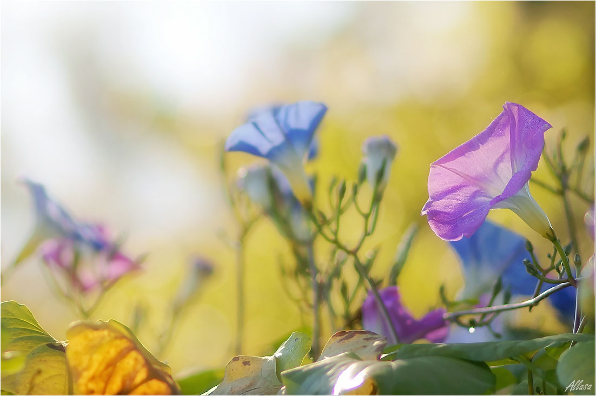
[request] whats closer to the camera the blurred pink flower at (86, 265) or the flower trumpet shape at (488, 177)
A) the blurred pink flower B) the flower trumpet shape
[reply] B
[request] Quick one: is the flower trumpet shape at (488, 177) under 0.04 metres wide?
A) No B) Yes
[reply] A
